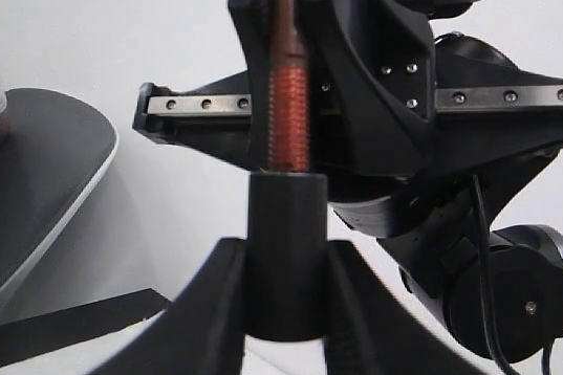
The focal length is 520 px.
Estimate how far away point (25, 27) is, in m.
0.98
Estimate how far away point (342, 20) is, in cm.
11.6
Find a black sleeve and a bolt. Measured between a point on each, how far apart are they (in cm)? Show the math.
Black sleeve: at (287, 250), depth ≈ 10.4 cm
Bolt: at (287, 114), depth ≈ 11.2 cm
Difference in the image plane ≈ 2.8 cm
Depth difference = 11.2 - 10.4 = 0.8 cm
Straight-line distance = √(difference in the image plane² + depth difference²) = √(2.8² + 0.8²) = 2.9 cm
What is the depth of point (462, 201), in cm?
24.6
